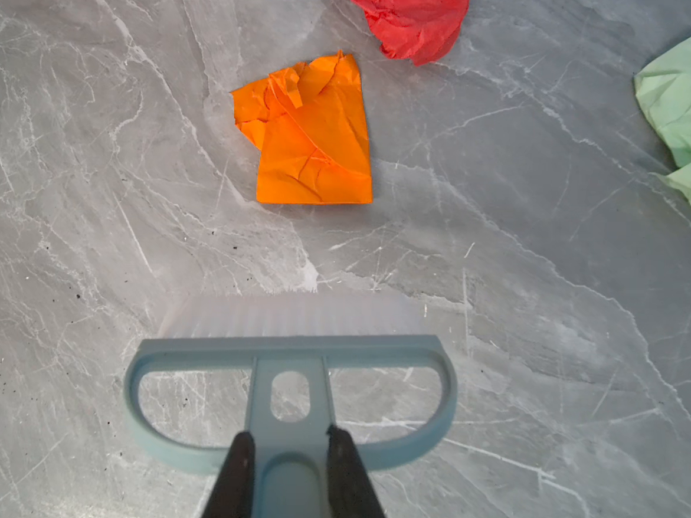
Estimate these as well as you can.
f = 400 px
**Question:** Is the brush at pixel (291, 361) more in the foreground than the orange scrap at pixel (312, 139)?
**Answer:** Yep.

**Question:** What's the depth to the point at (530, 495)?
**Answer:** Roughly 25.4 cm.

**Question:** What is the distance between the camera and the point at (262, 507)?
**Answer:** Roughly 7.2 cm.

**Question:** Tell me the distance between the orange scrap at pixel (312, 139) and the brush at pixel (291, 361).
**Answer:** Roughly 18.3 cm.

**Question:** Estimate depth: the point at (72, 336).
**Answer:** Roughly 25.0 cm.

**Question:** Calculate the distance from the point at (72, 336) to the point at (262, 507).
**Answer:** Roughly 24.5 cm.

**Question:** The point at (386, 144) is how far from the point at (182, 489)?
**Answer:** Roughly 24.7 cm.

